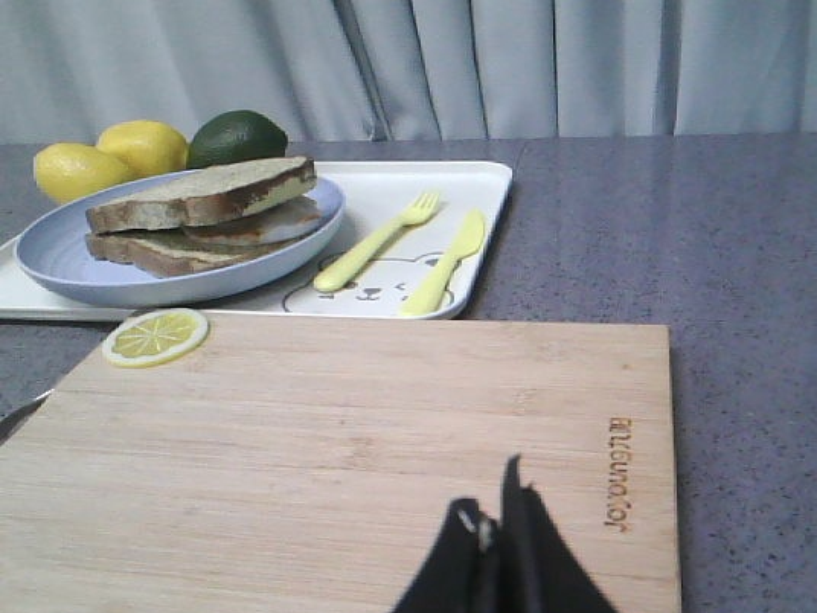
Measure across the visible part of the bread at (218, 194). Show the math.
Physical span ~ 16.4 cm
Edge pixels: (91, 226), (314, 170)
Span in pixels = sqrt((314 - 91)**2 + (226 - 170)**2) = 230 px
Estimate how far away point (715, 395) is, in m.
0.387
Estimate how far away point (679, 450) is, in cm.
35.4
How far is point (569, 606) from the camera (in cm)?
8.1
